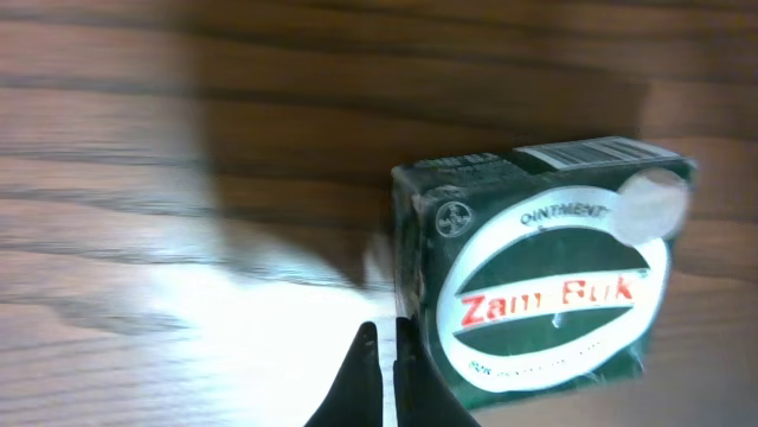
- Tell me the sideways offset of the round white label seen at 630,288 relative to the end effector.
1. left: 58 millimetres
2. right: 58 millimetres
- 2. right: 58 millimetres
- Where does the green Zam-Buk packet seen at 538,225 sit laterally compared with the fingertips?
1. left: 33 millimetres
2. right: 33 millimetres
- 2. right: 33 millimetres
